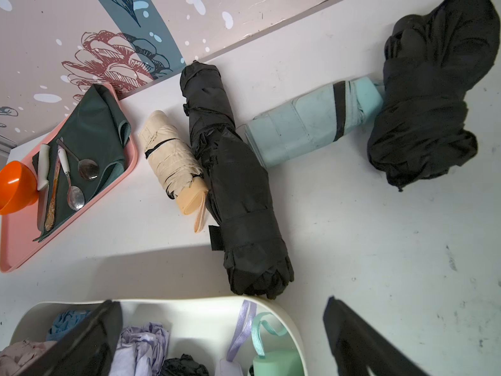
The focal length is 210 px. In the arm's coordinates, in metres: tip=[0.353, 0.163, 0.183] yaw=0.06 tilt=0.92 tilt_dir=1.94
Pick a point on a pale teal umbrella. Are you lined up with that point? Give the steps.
Pale teal umbrella: pixel (304, 129)
Going straight down, the gripper lands at: (271, 297)
Offset right in the picture: about 0.053 m
Offset up in the picture: about 0.171 m
Picture right, in the arm's axes = (cos(yaw), sin(yaw)) = (cos(0.06), sin(0.06)) = (0.998, 0.060)
Picture up, in the arm's axes = (-sin(yaw), cos(yaw)) = (-0.060, 0.998)
Move = offset right * picture right + offset up * picture up = 0.053 * (0.998, 0.060) + 0.171 * (-0.060, 0.998) = (0.043, 0.174) m
Target = tip + move = (0.353, 0.163) + (0.043, 0.174) = (0.396, 0.337) m
Length of the move = sqrt(0.043^2 + 0.174^2) = 0.179 m
Lined up (within 0.02 m)? 0.179 >= 0.02, so no
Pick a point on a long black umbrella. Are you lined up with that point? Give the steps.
Long black umbrella: pixel (240, 197)
Going straight down, the gripper lands at: (271, 297)
Offset right in the picture: about -0.022 m
Offset up in the picture: about 0.093 m
Picture right, in the arm's axes = (cos(yaw), sin(yaw)) = (cos(0.06), sin(0.06)) = (0.998, 0.060)
Picture up, in the arm's axes = (-sin(yaw), cos(yaw)) = (-0.060, 0.998)
Move = offset right * picture right + offset up * picture up = -0.022 * (0.998, 0.060) + 0.093 * (-0.060, 0.998) = (-0.028, 0.091) m
Target = tip + move = (0.353, 0.163) + (-0.028, 0.091) = (0.325, 0.254) m
Length of the move = sqrt((-0.028)^2 + 0.091^2) = 0.095 m
Lined up (within 0.02 m)? 0.095 >= 0.02, so no
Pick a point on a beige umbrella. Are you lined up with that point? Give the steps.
Beige umbrella: pixel (172, 157)
Going straight down, the gripper lands at: (271, 297)
Offset right in the picture: about -0.125 m
Offset up in the picture: about 0.167 m
Picture right, in the arm's axes = (cos(yaw), sin(yaw)) = (cos(0.06), sin(0.06)) = (0.998, 0.060)
Picture up, in the arm's axes = (-sin(yaw), cos(yaw)) = (-0.060, 0.998)
Move = offset right * picture right + offset up * picture up = -0.125 * (0.998, 0.060) + 0.167 * (-0.060, 0.998) = (-0.135, 0.159) m
Target = tip + move = (0.353, 0.163) + (-0.135, 0.159) = (0.218, 0.322) m
Length of the move = sqrt((-0.135)^2 + 0.159^2) = 0.209 m
Lined up (within 0.02 m)? 0.209 >= 0.02, so no
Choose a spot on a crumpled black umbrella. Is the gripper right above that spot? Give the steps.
Crumpled black umbrella: pixel (429, 99)
Going straight down, the gripper lands at: (271, 297)
Offset right in the picture: about 0.156 m
Offset up in the picture: about 0.151 m
Picture right, in the arm's axes = (cos(yaw), sin(yaw)) = (cos(0.06), sin(0.06)) = (0.998, 0.060)
Picture up, in the arm's axes = (-sin(yaw), cos(yaw)) = (-0.060, 0.998)
Move = offset right * picture right + offset up * picture up = 0.156 * (0.998, 0.060) + 0.151 * (-0.060, 0.998) = (0.147, 0.160) m
Target = tip + move = (0.353, 0.163) + (0.147, 0.160) = (0.500, 0.323) m
Length of the move = sqrt(0.147^2 + 0.160^2) = 0.217 m
Lined up (within 0.02 m)? 0.217 >= 0.02, so no
